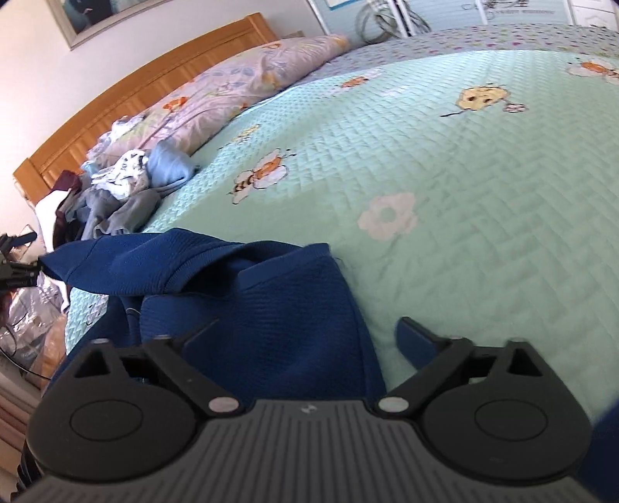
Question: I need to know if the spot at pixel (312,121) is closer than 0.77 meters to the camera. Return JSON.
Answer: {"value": true}

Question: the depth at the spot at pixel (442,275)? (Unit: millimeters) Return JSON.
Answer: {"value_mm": 152}

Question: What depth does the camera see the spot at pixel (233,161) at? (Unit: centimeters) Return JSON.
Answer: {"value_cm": 55.1}

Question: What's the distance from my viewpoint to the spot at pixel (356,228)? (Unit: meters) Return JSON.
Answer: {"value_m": 0.217}

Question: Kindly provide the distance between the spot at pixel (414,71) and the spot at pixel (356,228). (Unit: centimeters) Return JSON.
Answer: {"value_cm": 50.0}

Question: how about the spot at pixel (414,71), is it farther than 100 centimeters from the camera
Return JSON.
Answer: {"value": false}

